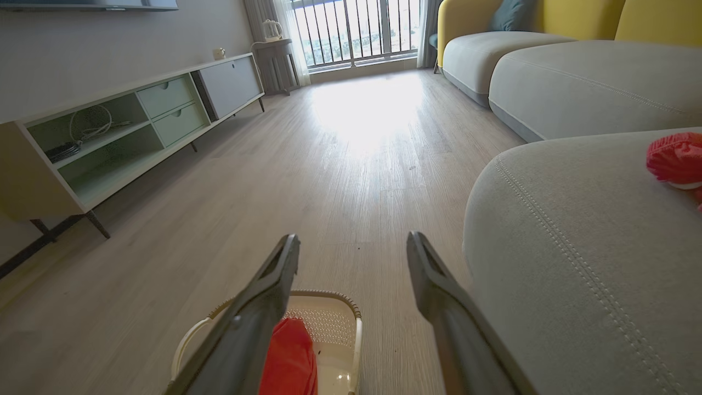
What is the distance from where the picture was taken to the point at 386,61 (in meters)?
3.303

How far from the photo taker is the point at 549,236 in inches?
11.92

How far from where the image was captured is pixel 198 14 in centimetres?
222.6

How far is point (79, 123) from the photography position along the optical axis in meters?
1.227

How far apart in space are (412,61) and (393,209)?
9.517ft

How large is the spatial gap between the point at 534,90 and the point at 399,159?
1.897ft

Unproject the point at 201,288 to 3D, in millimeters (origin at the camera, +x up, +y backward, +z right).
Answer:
(-267, -781, -431)

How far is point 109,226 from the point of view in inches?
47.45

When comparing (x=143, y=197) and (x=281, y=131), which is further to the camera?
(x=281, y=131)

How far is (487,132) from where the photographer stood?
1.348m

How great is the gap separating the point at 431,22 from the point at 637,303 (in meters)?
3.431

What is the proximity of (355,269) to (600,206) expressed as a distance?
22.10 inches

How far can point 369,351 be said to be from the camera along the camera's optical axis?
0.552m

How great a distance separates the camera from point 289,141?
1748 millimetres

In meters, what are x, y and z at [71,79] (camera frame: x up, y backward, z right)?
(0.579, -1.262, -1.369)

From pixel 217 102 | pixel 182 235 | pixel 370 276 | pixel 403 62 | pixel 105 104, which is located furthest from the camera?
pixel 403 62

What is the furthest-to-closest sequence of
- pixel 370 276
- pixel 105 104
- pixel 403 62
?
pixel 403 62
pixel 105 104
pixel 370 276

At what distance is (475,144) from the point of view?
4.123ft

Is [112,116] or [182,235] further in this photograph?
[112,116]

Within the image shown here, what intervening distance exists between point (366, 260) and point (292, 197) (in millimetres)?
502

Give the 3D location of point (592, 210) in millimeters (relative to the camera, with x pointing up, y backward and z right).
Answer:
(-14, -288, 264)

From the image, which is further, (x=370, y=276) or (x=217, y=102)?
(x=217, y=102)

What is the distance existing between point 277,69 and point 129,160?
2.177m
